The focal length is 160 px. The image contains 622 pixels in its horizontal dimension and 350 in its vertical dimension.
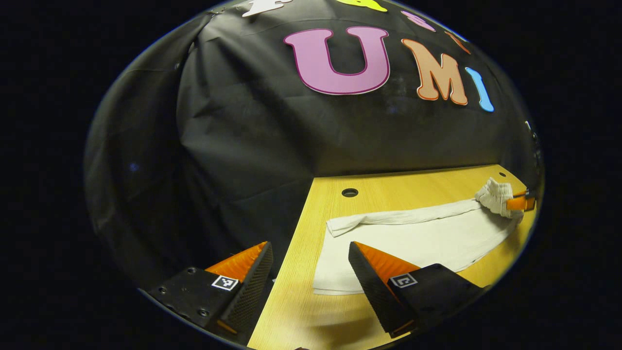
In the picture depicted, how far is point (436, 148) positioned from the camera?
462 mm

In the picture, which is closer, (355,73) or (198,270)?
(198,270)

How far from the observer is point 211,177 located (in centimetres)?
50.6

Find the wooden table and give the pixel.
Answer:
(301, 311)

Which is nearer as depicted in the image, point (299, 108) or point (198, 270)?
point (198, 270)

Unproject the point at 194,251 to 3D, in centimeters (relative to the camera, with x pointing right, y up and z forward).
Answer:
(-40.9, -29.2, 37.6)

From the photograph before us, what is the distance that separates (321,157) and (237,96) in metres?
0.384

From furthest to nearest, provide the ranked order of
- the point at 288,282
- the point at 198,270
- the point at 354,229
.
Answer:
the point at 354,229, the point at 288,282, the point at 198,270

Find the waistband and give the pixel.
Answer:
(493, 194)

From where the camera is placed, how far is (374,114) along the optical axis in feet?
1.424

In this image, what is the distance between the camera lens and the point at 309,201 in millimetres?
478

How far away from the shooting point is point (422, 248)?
0.674ft

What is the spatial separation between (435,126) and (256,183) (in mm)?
722

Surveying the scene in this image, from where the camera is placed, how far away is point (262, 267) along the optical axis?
0.341 feet

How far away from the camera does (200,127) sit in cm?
41.2

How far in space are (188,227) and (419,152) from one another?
0.908 metres

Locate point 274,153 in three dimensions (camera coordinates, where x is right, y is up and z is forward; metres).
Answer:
(-0.122, 0.096, 0.514)

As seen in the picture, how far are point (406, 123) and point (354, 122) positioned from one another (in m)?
0.188

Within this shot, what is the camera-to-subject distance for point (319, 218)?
0.389 meters
